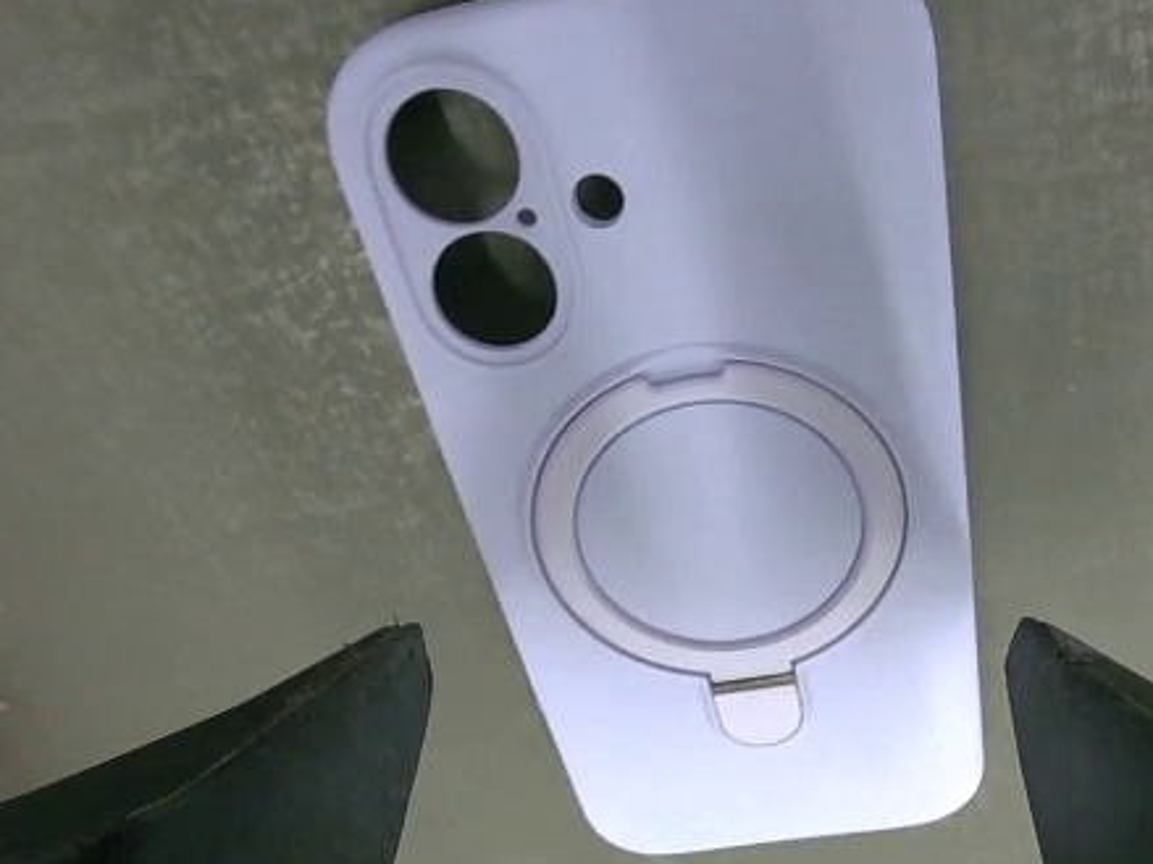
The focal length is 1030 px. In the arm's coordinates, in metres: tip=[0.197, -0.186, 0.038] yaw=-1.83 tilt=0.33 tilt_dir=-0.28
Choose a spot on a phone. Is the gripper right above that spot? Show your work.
Phone: pixel (644, 190)
Spot straight below the gripper: (713, 591)
Offset right in the image ≈ -0.008 m
Offset up in the image ≈ 0.062 m
Image right, in the arm's axes = (cos(yaw), sin(yaw)) = (cos(-1.83), sin(-1.83)) = (-0.256, -0.967)
Image up, in the arm's axes = (-sin(yaw), cos(yaw)) = (0.967, -0.256)
Move = offset right × image right + offset up × image up = -0.008 × (-0.256, -0.967) + 0.062 × (0.967, -0.256) = (0.062, -0.008) m
Target = tip + move = (0.197, -0.186) + (0.062, -0.008) = (0.259, -0.194) m
Distance to move = √(0.062² + (-0.008)²) = 0.063 m
Lined up (within 0.02 m)? 0.063 ≥ 0.02, so no
